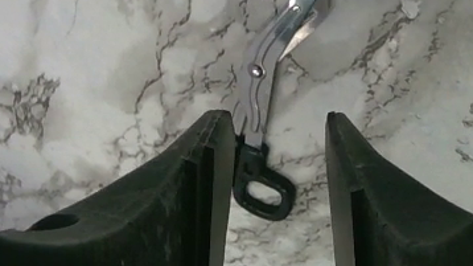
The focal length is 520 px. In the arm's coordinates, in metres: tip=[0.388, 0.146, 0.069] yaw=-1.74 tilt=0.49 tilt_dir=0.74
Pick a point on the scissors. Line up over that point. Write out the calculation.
Scissors: pixel (307, 8)
Spot straight below the gripper: (336, 39)
Error right in the image ≈ -0.011 m
Error up in the image ≈ 0.011 m
Image right, in the arm's axes = (cos(yaw), sin(yaw)) = (cos(-1.74), sin(-1.74)) = (-0.168, -0.986)
Image up, in the arm's axes = (-sin(yaw), cos(yaw)) = (0.986, -0.168)
Move = error right × image right + error up × image up = -0.011 × (-0.168, -0.986) + 0.011 × (0.986, -0.168) = (0.013, 0.009) m
Target = tip + move = (0.388, 0.146) + (0.013, 0.009) = (0.401, 0.155) m
Distance to move = √(0.013² + 0.009²) = 0.016 m
Lined up before the move (within 0.02 m)? 0.016 < 0.02, so yes
